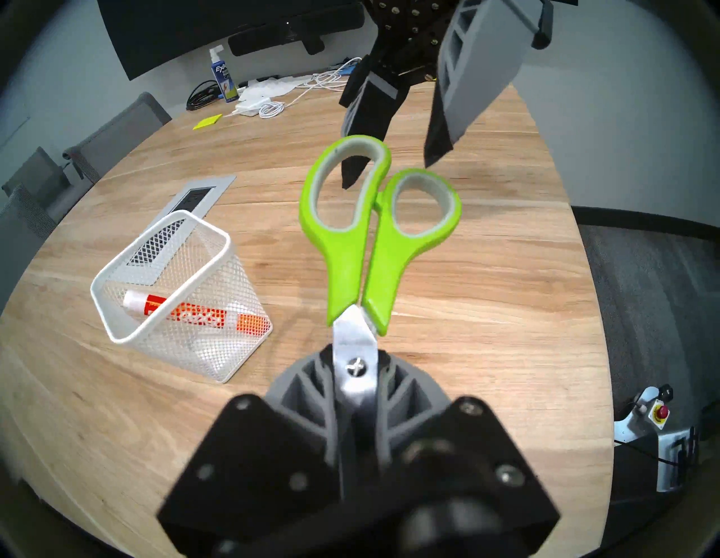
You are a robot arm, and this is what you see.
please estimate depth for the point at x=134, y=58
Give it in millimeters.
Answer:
820
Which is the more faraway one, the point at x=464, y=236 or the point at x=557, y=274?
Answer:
point at x=464, y=236
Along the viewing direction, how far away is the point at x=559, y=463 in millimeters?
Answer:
152
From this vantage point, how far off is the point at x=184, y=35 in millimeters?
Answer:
761
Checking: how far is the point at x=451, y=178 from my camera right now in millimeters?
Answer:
360
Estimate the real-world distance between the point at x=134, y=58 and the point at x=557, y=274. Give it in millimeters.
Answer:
1519
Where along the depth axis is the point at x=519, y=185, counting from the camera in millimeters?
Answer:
329
